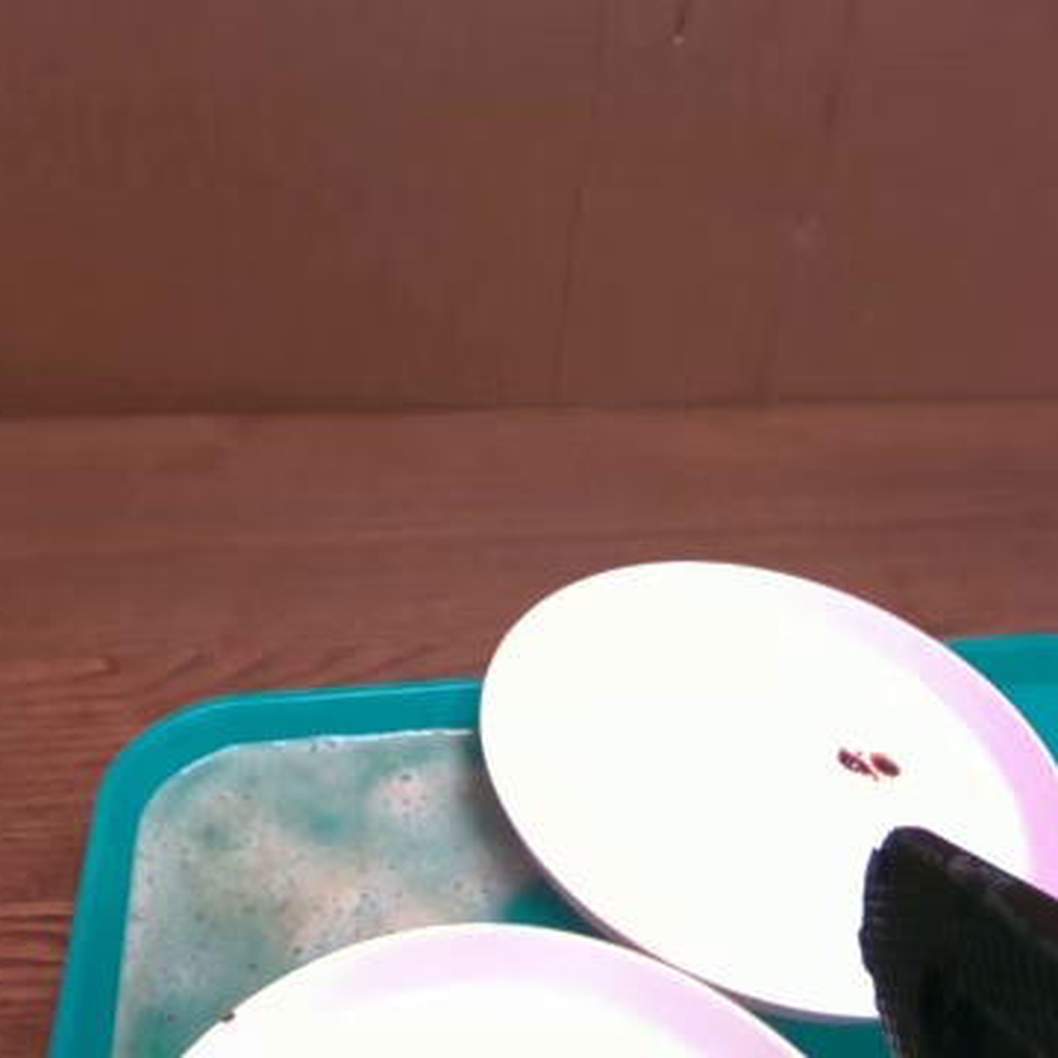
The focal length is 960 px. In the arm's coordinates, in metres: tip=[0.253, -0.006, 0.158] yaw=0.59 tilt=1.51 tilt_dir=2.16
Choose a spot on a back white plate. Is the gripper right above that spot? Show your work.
Back white plate: pixel (777, 771)
Going straight down, the gripper lands: below the picture
Error right in the picture: about 0.133 m
Error up in the picture: about 0.185 m
Picture right, in the arm's axes = (cos(yaw), sin(yaw)) = (cos(0.59), sin(0.59)) = (0.831, 0.556)
Picture up, in the arm's axes = (-sin(yaw), cos(yaw)) = (-0.556, 0.831)
Move = error right * picture right + error up * picture up = 0.133 * (0.831, 0.556) + 0.185 * (-0.556, 0.831) = (0.008, 0.228) m
Goal = tip + move = (0.253, -0.006) + (0.008, 0.228) = (0.261, 0.222) m
Length of the move = sqrt(0.008^2 + 0.228^2) = 0.228 m
Lined up (within 0.02 m)? 0.228 >= 0.02, so no
